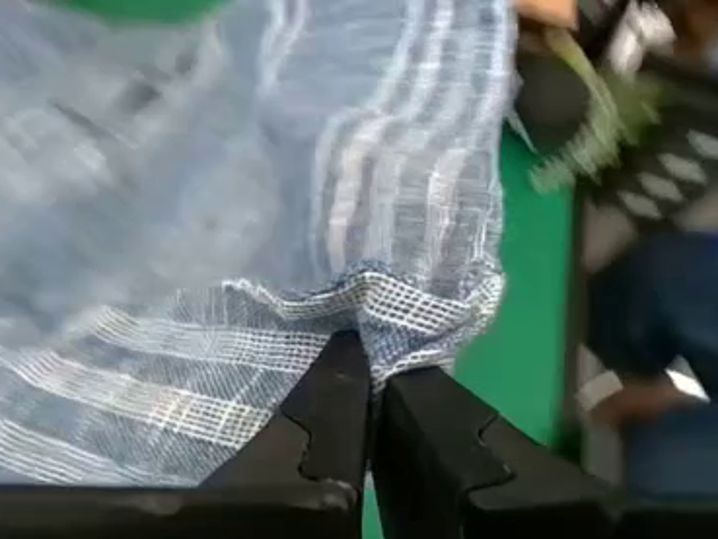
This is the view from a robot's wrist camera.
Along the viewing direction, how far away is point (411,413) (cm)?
Depth: 7.7 centimetres.
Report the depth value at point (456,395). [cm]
That's 8.1 centimetres.
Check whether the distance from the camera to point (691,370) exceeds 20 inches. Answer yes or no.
yes
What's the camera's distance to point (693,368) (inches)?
33.8 inches.
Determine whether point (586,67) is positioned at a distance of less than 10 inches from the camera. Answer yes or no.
no
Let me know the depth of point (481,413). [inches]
Point (481,413) sits about 3.0 inches away.
